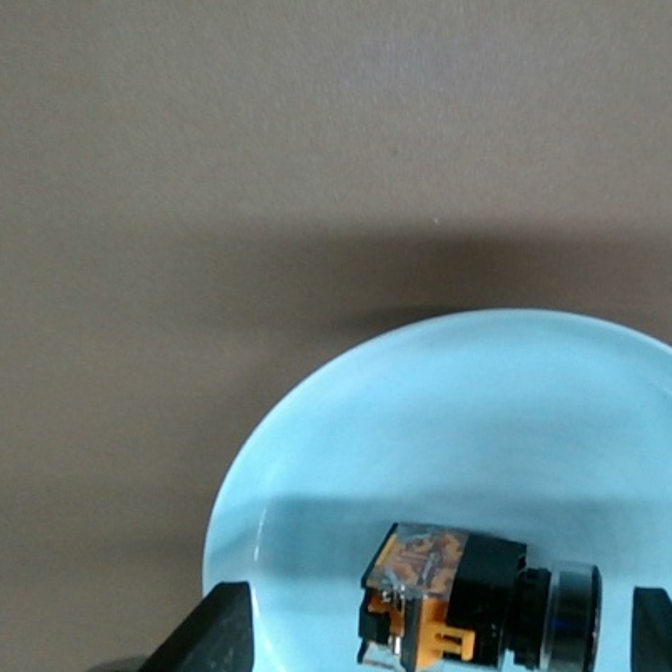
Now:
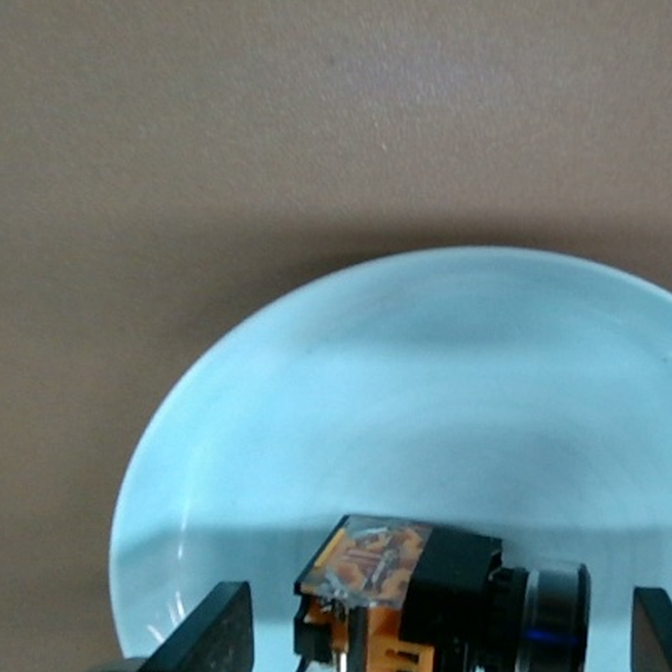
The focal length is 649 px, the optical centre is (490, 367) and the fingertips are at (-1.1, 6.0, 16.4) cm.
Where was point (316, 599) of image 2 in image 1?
[378, 592]
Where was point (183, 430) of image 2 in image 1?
[268, 447]
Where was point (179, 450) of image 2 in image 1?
[263, 465]
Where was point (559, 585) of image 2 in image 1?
[576, 583]
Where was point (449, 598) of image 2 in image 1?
[487, 592]
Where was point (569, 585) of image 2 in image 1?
[584, 583]
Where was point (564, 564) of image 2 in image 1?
[579, 565]
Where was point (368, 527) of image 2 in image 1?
[415, 533]
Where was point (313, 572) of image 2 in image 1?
[375, 570]
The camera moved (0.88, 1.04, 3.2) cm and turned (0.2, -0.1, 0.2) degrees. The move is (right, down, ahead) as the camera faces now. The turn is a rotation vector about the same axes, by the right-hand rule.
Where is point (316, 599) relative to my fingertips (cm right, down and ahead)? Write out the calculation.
Match in image 1: (378, 592)
Lens distortion: small
With the camera's turn undone = (378, 592) rotated by (-0.2, 0.1, -0.2) degrees = (380, 595)
Parallax in x = 380 − 316 = 64 px
Pixels from centre = 380 − 490 = -110 px
Depth = (focal length × move right − pixels from centre × move ahead) / parallax = (649 × 0.88 − (-110) × 3.2) / 64 = (571.12 − (-352)) / 64 = 923.12 / 64 = 14.4 cm
Right of the camera = (x − centre x) × depth / focal length = (316 − 490) × 14.4 / 649 = -3.9 cm
Down from the camera = (y − centre y) × depth / focal length = (599 − 367) × 14.4 / 649 = 5.1 cm
Offset = (right, down, depth) − fingertips = (-3.9, 5.1, 14.4) − (-1.1, 6.0, 16.4) = (-2.8, -0.9, -2.0) cm
Between the fingers? maybe
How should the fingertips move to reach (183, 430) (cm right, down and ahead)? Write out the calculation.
Match in image 1: (268, 447)
Lens distortion: small
With the camera's turn undone = (268, 447) rotated by (-0.2, 0.1, -0.2) degrees = (269, 450)
Parallax in x = 269 − 183 = 86 px
Pixels from centre = 269 − 490 = -221 px
Depth = (focal length × move right − pixels from centre × move ahead) / parallax = (649 × 0.88 − (-221) × 3.2) / 86 = (571.12 − (-707.2)) / 86 = 1278.32 / 86 = 14.9 cm
Right of the camera = (x − centre x) × depth / focal length = (183 − 490) × 14.9 / 649 = -7.0 cm
Down from the camera = (y − centre y) × depth / focal length = (430 − 367) × 14.9 / 649 = 1.4 cm
Offset = (right, down, depth) − fingertips = (-7.0, 1.4, 14.9) − (-1.1, 6.0, 16.4) = (-5.9, -4.6, -1.5) cm
Between the fingers? no
